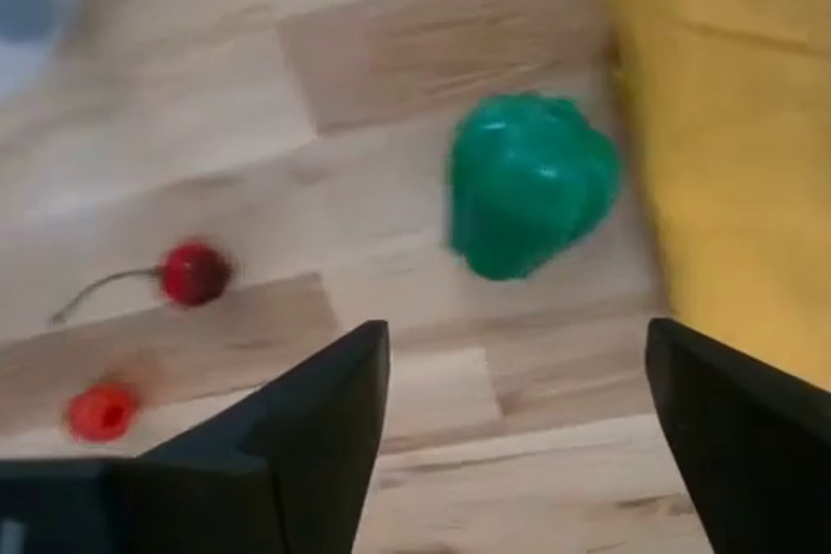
how much the gripper must go left-right, up-down and front-back for touching the yellow cloth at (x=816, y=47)?
A) left: 82 mm, down: 54 mm, forward: 63 mm
B) left: 82 mm, up: 54 mm, forward: 63 mm
C) right: 82 mm, up: 54 mm, forward: 63 mm
D) right: 82 mm, down: 54 mm, forward: 63 mm
C) right: 82 mm, up: 54 mm, forward: 63 mm
How far to the side of the end effector does the red cherry at (x=103, y=409) lie?
A) right: 158 mm
B) left: 158 mm
B) left: 158 mm
Approach-axis distance from fingertips to the red cherry at (x=103, y=409), please.
A) 87 mm
B) 135 mm
A) 87 mm
